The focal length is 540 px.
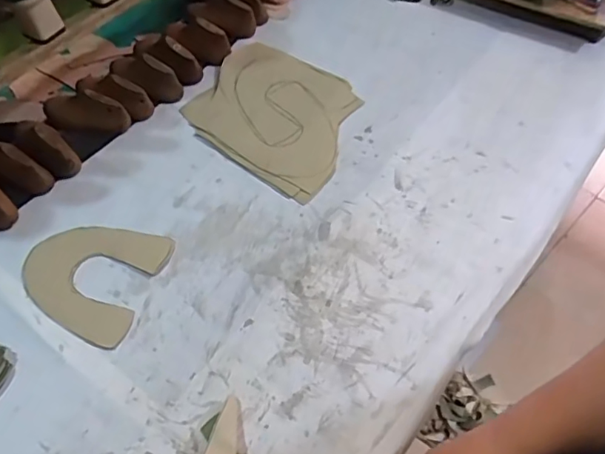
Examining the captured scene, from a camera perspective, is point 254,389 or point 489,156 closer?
point 254,389

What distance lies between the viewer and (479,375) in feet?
4.439

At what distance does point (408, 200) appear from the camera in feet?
2.308

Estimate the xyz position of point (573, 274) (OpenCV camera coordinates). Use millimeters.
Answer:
(754, 134, 1541)

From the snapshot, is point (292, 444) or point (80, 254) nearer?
point (292, 444)

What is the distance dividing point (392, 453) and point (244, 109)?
1.680ft

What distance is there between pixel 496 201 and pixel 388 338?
24.2 cm

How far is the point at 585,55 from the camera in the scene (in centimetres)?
86.7

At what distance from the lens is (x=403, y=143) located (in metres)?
0.752

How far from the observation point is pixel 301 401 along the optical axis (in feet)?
1.806

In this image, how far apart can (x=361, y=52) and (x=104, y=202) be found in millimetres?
470

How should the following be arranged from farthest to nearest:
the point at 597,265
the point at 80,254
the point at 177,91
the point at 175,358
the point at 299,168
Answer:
the point at 597,265
the point at 177,91
the point at 299,168
the point at 80,254
the point at 175,358

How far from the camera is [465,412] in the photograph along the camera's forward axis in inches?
50.02

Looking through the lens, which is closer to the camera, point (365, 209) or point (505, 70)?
point (365, 209)

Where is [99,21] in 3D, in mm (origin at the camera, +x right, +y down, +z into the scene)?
(-308, -312, 808)

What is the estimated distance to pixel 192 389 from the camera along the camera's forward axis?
55.9cm

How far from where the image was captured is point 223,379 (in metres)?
0.564

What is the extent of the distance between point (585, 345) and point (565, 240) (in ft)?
1.237

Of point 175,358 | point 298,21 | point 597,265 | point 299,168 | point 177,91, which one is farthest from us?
point 597,265

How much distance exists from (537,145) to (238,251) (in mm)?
430

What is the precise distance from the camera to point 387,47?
89.0 cm

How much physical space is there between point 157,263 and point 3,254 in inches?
7.99

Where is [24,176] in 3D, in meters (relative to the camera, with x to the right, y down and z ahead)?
(-0.372, -0.068, 0.699)
